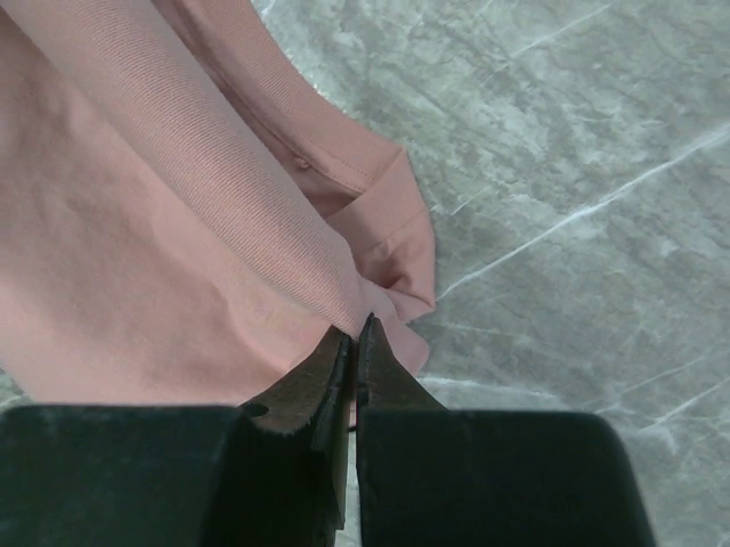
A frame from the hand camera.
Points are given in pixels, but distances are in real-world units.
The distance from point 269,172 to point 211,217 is 1 in.
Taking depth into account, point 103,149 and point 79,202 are 1 in apart.
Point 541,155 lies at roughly 8 in from the camera.
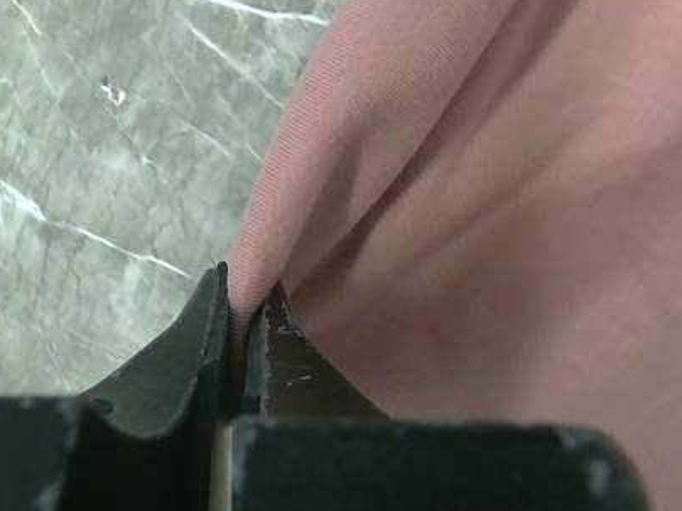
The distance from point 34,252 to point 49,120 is 2 in.
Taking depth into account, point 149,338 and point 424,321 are 4 in apart.
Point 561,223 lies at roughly 7 in from the camera.
